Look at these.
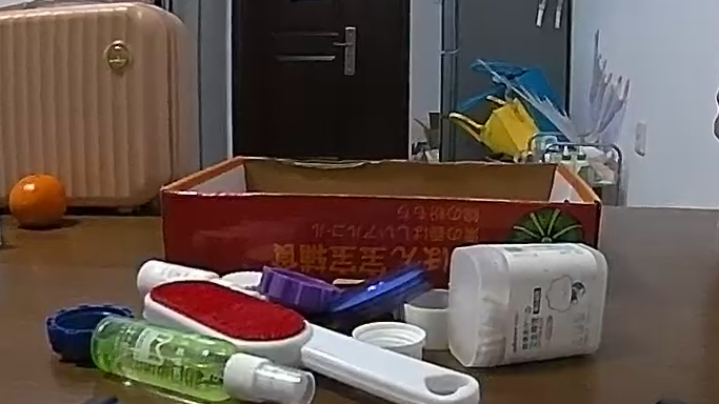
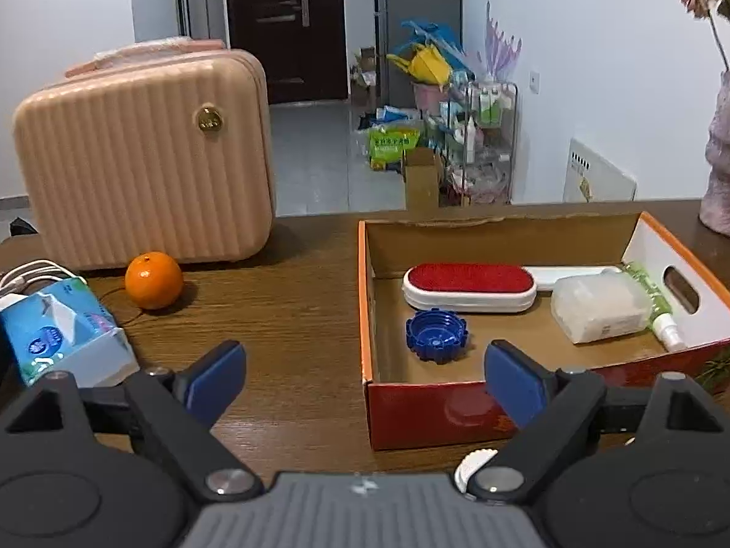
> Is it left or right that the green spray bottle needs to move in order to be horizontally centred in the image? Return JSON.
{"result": "left"}
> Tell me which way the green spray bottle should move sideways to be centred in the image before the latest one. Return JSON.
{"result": "right"}
